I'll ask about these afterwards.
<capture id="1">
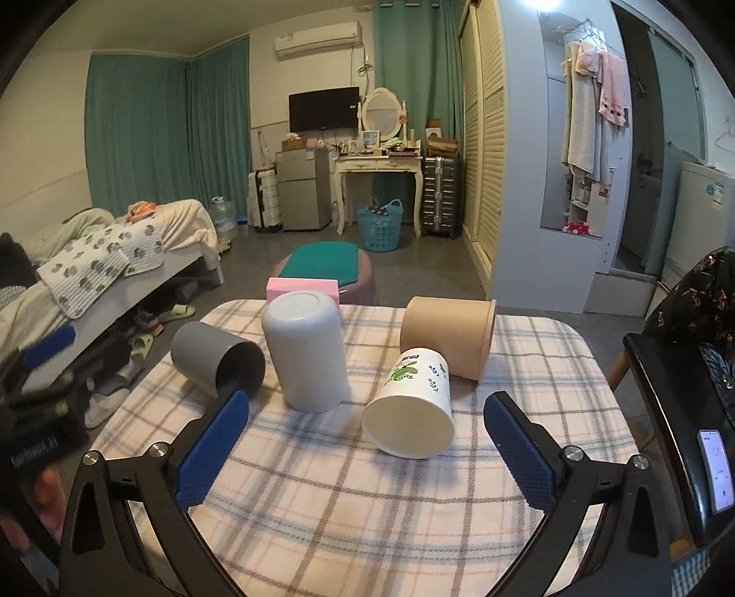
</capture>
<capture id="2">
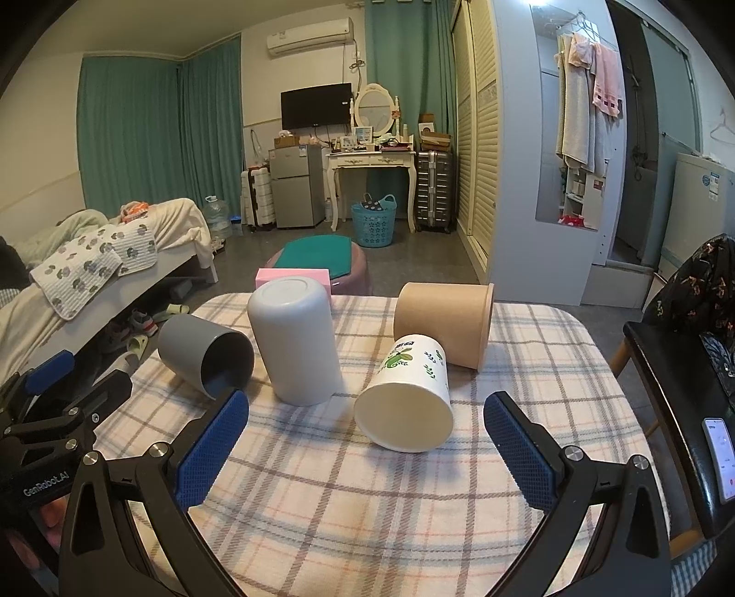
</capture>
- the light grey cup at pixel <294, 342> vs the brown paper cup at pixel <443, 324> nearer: The light grey cup
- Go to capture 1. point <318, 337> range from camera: 22 centimetres
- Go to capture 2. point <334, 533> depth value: 14 centimetres
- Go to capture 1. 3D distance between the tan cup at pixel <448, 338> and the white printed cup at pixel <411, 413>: 9 centimetres
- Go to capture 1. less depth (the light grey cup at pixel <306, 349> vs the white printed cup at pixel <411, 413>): The white printed cup
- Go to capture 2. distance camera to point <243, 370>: 27 centimetres
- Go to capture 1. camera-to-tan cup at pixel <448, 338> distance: 25 centimetres
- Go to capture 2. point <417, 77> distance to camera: 195 centimetres
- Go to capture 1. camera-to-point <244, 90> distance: 231 centimetres
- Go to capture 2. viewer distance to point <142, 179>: 217 centimetres
